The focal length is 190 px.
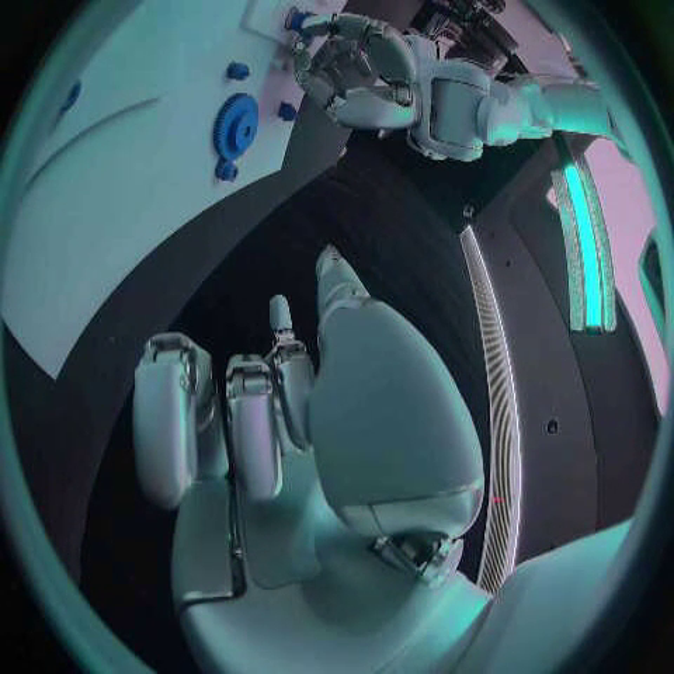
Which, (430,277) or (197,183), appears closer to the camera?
(197,183)

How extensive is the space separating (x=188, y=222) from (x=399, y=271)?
3.827ft

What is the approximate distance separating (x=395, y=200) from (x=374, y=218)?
52.7 centimetres

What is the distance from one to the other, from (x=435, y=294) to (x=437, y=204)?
4.954 feet

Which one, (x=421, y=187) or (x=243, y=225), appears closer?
(x=243, y=225)

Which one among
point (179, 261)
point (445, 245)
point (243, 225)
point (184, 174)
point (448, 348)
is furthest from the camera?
point (445, 245)

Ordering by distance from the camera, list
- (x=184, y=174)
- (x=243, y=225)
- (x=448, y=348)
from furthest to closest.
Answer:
(x=448, y=348)
(x=243, y=225)
(x=184, y=174)

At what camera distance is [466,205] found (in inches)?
75.08

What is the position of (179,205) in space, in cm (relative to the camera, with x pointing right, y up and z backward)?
(-15.5, 10.7, -13.7)

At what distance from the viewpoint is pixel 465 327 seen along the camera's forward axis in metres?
1.306

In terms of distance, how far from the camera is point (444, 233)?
1.816m

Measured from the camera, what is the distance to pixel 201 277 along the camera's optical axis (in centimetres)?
25.7

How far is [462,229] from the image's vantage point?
6.939 feet

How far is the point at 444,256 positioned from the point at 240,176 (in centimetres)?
188.2

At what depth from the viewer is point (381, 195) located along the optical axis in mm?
1431

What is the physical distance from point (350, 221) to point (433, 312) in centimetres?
72.6

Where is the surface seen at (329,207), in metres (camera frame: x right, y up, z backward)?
(-0.013, 0.651, -1.078)

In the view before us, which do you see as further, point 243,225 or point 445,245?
point 445,245

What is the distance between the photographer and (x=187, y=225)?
0.171 metres

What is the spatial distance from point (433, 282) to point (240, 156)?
1425mm

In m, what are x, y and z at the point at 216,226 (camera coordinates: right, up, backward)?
(-0.167, 0.129, -0.230)

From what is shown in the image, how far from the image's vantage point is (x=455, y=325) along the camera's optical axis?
1.244 m

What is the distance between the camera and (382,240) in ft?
3.887
